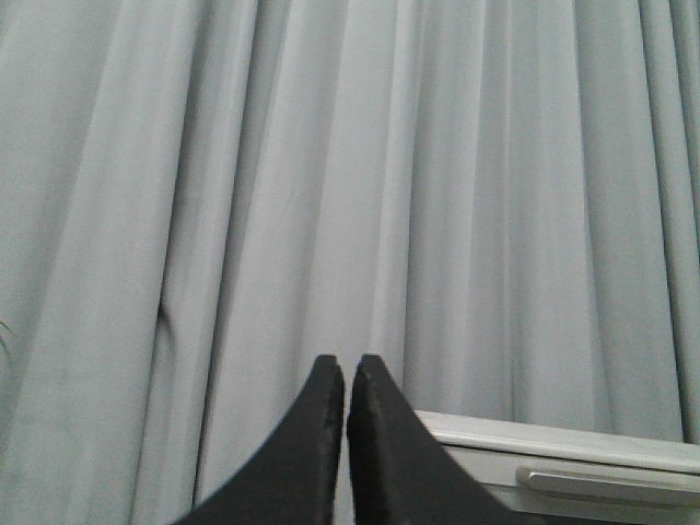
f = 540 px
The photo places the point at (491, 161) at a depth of 80.3 centimeters.
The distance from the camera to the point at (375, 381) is 9.8 centimeters.
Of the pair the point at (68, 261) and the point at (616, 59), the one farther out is the point at (616, 59).
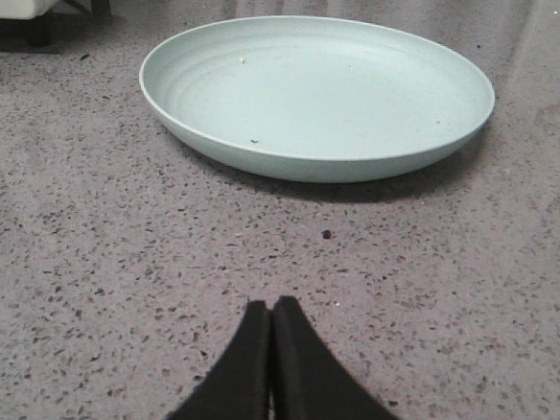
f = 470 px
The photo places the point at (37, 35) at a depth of 35.1 centimeters.
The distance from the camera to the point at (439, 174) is 24.7 centimeters.
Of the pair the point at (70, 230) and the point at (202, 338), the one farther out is the point at (70, 230).
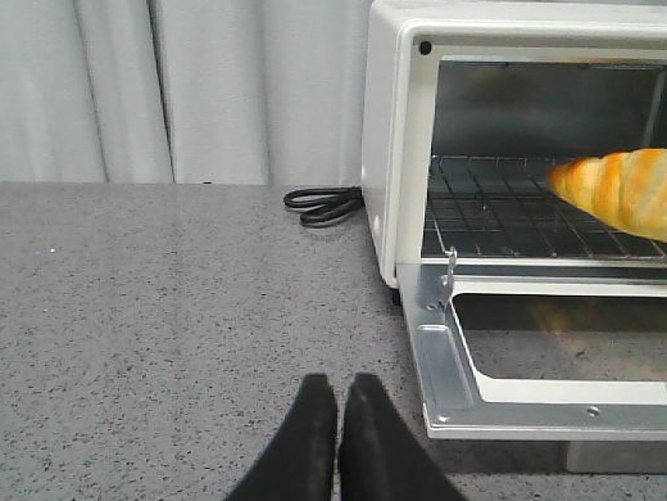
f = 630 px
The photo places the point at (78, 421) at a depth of 35.7 centimeters.
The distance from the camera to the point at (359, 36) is 64.6 centimeters.
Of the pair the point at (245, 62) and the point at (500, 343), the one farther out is the point at (245, 62).
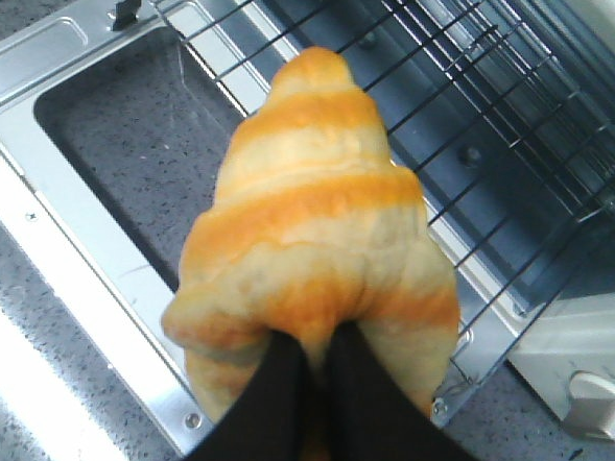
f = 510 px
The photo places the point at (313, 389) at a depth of 10.5 centimeters.
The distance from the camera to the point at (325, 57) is 13.4 centimeters.
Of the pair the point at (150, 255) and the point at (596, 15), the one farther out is the point at (150, 255).
